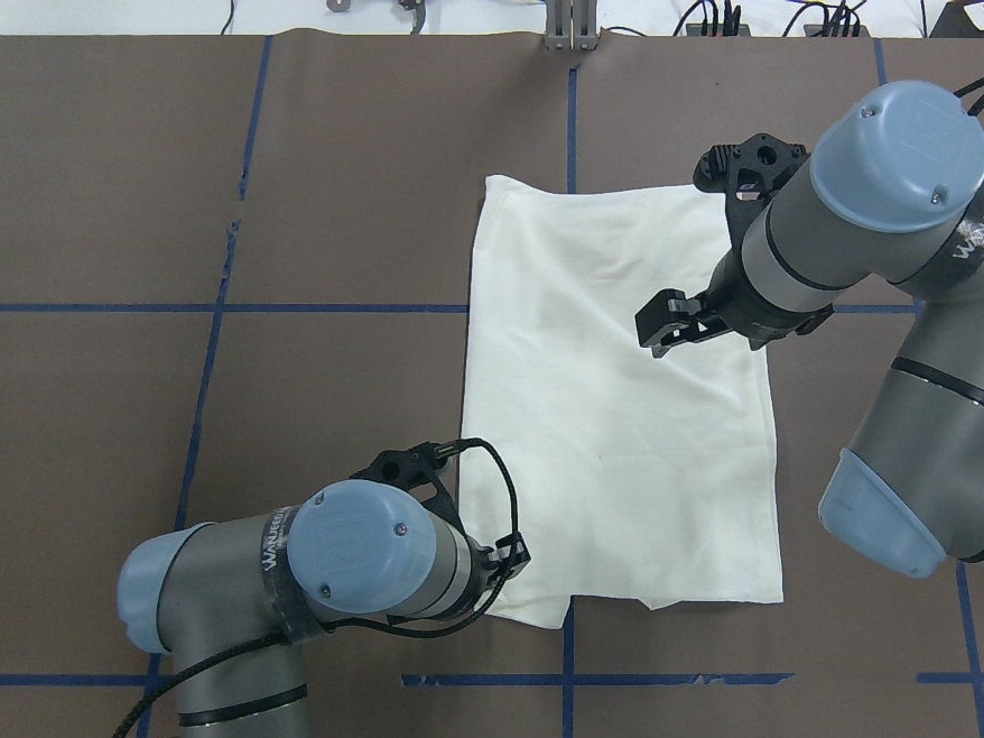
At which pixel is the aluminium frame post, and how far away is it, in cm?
(572, 25), 99.0 cm
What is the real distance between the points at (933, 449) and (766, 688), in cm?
41.5
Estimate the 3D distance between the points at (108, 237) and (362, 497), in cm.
69.2
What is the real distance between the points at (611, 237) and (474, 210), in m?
0.17
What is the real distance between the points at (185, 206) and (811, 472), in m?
0.79
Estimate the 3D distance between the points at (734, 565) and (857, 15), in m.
0.87
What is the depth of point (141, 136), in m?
0.98
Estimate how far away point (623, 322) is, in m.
0.88
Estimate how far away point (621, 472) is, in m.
0.82
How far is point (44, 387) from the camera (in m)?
0.86
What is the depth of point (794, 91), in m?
1.02
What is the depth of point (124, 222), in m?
0.93
